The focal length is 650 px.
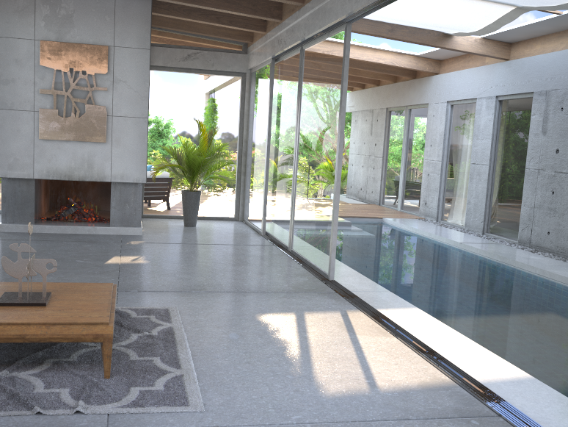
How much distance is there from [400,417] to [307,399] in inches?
20.9

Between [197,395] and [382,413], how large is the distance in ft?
3.42

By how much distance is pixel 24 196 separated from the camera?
924 centimetres

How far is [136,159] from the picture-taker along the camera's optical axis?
9417mm

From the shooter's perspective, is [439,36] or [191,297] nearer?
[191,297]

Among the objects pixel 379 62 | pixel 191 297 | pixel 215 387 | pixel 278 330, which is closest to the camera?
pixel 215 387

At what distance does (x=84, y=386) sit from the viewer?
12.1 feet

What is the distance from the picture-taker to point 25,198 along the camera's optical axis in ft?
30.3

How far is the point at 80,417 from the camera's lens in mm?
3300

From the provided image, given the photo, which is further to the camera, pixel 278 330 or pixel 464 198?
pixel 464 198

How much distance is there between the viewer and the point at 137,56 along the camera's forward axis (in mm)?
9261

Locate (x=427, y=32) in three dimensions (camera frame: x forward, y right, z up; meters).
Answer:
(11.06, 2.40, 3.02)

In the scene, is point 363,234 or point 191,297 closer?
point 191,297

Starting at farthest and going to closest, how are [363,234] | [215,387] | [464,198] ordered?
[464,198] → [363,234] → [215,387]

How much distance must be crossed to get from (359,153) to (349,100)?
1.96 meters

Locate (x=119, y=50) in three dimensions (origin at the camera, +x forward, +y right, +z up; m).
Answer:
(9.19, -2.32, 2.30)

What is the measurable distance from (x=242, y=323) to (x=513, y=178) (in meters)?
7.44

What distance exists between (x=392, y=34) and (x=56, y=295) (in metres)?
8.16

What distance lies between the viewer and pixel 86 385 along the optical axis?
12.1 feet

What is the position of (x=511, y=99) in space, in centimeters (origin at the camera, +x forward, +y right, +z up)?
(1133, 389, 195)

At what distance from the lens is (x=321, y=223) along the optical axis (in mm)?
7479

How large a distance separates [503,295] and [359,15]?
336cm

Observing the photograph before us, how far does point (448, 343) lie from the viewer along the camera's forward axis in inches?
198
